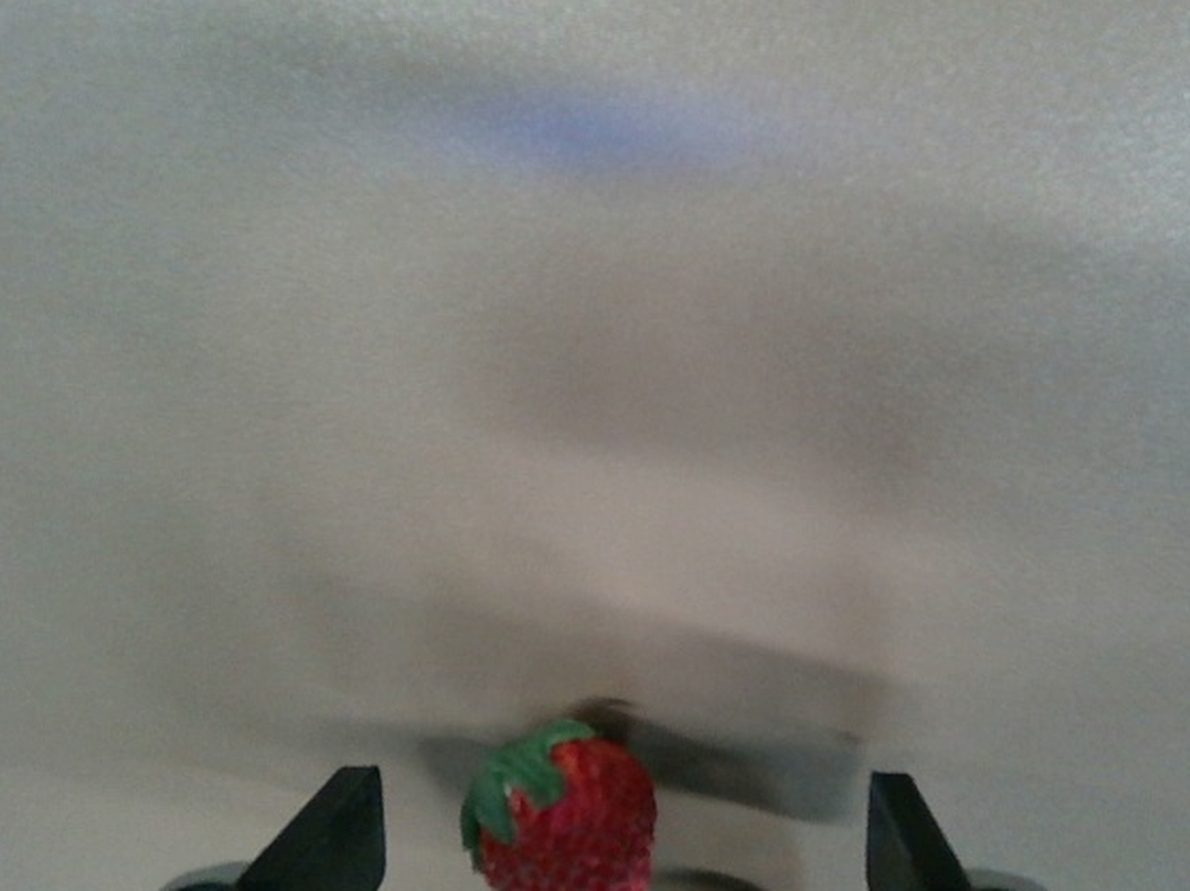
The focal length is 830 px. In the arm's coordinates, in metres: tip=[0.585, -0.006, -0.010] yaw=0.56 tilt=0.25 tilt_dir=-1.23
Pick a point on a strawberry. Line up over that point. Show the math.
Strawberry: pixel (557, 817)
Spot straight below the gripper: (633, 789)
Error right in the image ~ -0.008 m
Error up in the image ~ 0.019 m, after correcting for the viewing angle (in raw pixels, the point is below the landing spot)
Image right, in the arm's axes = (cos(yaw), sin(yaw)) = (cos(0.56), sin(0.56)) = (0.847, 0.531)
Image up, in the arm's axes = (-sin(yaw), cos(yaw)) = (-0.531, 0.847)
Move = error right * image right + error up * image up = -0.008 * (0.847, 0.531) + 0.019 * (-0.531, 0.847) = (-0.017, 0.012) m
Goal = tip + move = (0.585, -0.006) + (-0.017, 0.012) = (0.568, 0.006) m
Distance to move = sqrt((-0.017)**2 + 0.012**2) = 0.021 m
Lined up before the move (within 0.02 m)? 0.021 >= 0.02, so no
